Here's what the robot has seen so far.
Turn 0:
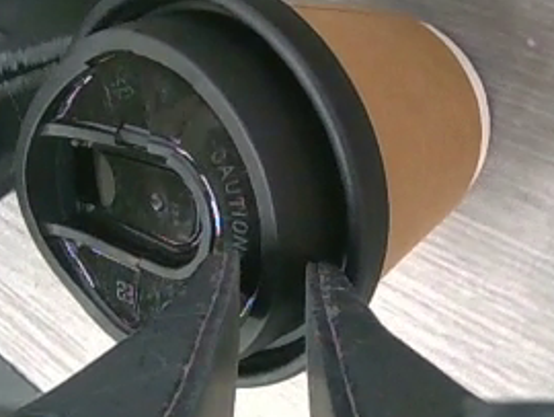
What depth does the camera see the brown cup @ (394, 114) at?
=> 16.7 centimetres
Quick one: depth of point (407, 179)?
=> 16.7 centimetres
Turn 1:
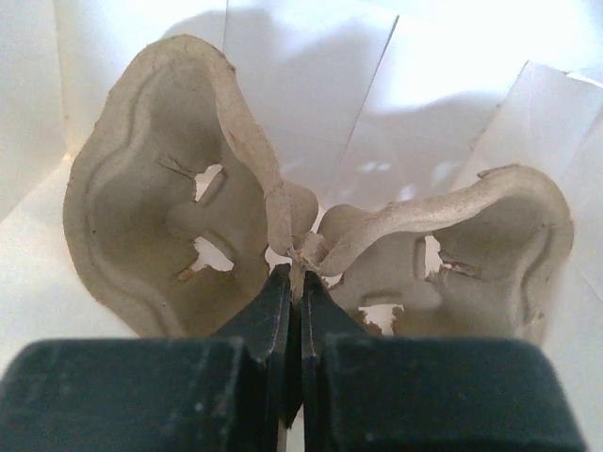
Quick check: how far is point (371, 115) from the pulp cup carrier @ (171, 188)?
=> 10.7 centimetres
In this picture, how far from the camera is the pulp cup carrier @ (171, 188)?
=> 15.8 centimetres
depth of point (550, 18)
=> 16.5 centimetres
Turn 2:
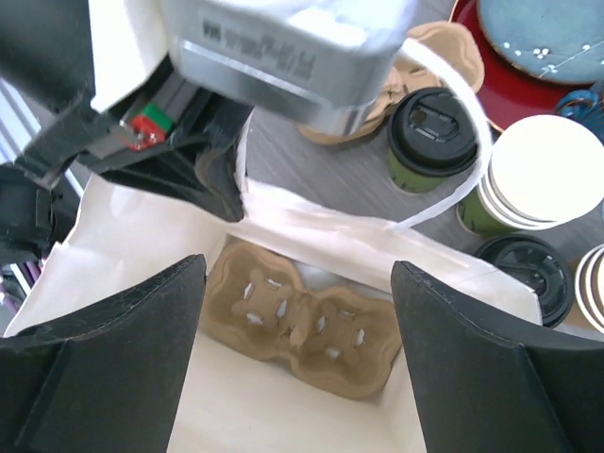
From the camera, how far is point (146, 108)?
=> 8.9 centimetres
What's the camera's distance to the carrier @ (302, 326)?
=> 37.5 centimetres
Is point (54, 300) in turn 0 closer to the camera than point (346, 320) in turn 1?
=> No
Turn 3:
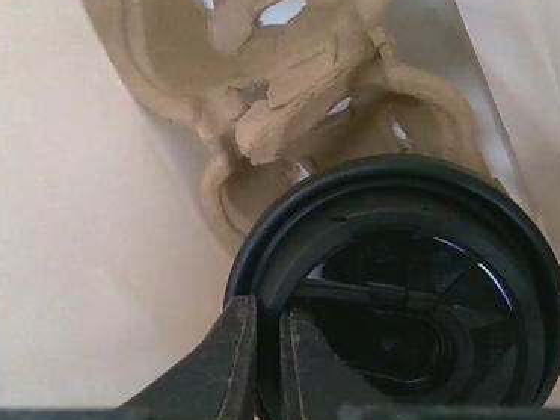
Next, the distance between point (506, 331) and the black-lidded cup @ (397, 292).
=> 2.9 centimetres
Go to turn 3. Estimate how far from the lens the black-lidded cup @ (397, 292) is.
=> 13.9 centimetres
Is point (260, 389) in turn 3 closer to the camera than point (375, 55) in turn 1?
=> Yes
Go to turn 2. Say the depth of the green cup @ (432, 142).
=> 33.0 centimetres
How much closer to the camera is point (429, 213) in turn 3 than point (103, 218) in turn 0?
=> 3.4 centimetres
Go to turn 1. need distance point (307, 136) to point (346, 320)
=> 13.4 centimetres
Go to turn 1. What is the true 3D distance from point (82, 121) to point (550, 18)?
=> 23.5 centimetres
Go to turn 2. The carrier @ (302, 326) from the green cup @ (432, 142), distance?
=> 21.6 centimetres
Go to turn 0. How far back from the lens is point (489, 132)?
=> 22.4 centimetres
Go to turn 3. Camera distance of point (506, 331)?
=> 14.1 centimetres
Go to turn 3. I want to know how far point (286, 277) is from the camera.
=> 13.6 centimetres
